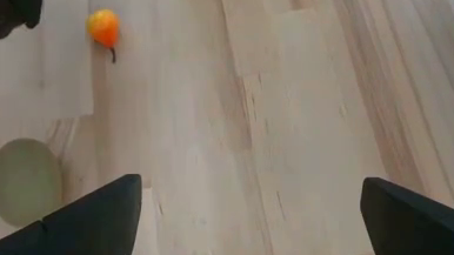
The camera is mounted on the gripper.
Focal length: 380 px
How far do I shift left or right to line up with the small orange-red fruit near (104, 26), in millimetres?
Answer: Left by 124 millimetres.
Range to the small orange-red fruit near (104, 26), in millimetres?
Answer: Around 360 millimetres.
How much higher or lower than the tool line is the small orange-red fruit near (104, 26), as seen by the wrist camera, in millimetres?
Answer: Up by 17 millimetres.
